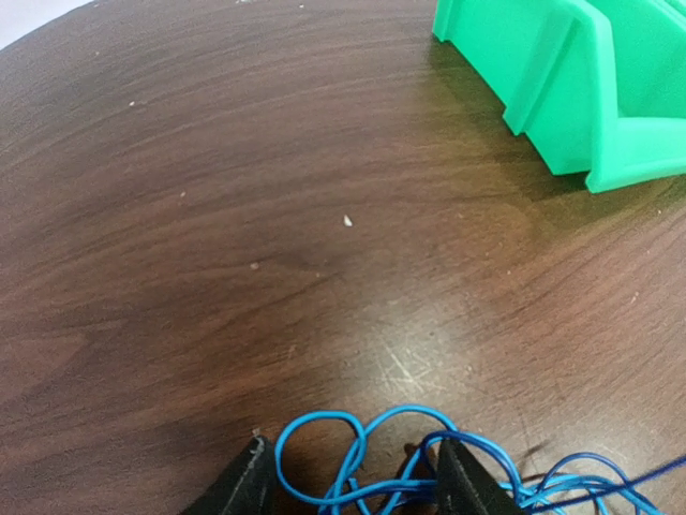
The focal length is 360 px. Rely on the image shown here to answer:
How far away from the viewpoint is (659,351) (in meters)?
0.11

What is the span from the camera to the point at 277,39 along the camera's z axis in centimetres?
19.7

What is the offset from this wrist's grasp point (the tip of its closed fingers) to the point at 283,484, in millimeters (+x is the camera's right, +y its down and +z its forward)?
(-22, 12, 1)

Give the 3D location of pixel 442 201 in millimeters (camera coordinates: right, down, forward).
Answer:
(37, -27, 142)

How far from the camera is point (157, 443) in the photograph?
0.320 feet

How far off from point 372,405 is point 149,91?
20.6 centimetres

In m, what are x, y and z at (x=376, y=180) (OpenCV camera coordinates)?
(0.010, -0.036, 0.145)

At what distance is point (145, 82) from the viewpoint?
17.9 centimetres

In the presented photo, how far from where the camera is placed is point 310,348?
0.12 meters

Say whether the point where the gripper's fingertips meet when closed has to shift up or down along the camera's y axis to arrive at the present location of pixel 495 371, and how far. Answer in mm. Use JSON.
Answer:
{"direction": "up", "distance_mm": 18}

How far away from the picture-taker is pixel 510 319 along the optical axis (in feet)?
0.40

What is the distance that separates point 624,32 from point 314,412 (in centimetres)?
27.4

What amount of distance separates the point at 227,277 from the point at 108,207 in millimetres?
74

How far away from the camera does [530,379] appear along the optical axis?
111 mm

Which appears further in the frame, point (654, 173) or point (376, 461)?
point (654, 173)

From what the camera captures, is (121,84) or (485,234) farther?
(121,84)

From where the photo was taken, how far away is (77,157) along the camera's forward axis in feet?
0.50

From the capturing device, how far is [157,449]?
9.7 centimetres

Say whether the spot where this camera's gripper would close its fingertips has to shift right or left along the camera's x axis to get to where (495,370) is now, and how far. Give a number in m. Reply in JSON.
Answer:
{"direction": "right", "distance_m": 0.048}

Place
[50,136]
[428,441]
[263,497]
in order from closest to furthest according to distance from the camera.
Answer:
[263,497] < [428,441] < [50,136]

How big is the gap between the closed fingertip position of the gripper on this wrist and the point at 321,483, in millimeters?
16

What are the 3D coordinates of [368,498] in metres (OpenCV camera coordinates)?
(0.005, 0.069, 0.094)

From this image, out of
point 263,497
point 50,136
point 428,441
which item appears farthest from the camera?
point 50,136

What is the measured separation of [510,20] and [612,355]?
6.33 inches

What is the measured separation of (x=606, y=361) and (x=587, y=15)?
0.13 m

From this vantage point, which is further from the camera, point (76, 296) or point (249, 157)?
point (249, 157)

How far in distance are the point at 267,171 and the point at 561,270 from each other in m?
0.13
